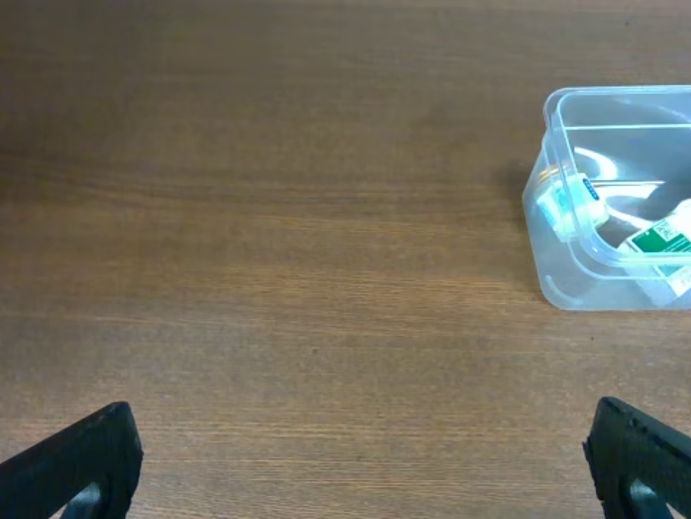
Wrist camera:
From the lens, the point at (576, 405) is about 305 millimeters away.
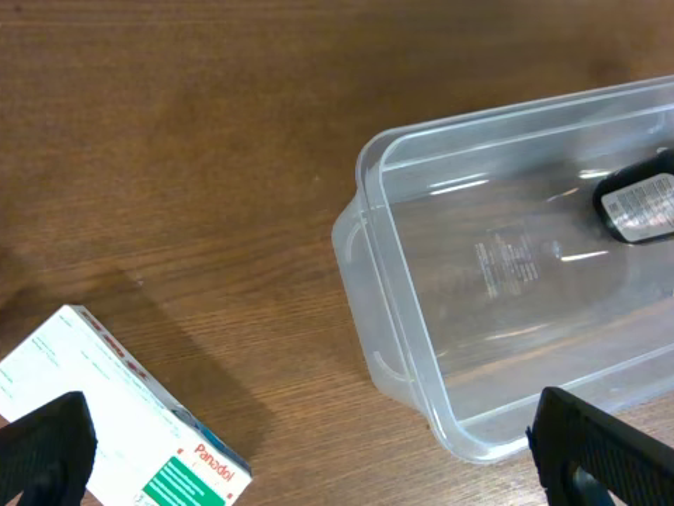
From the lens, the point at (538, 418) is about 96 millimeters away.
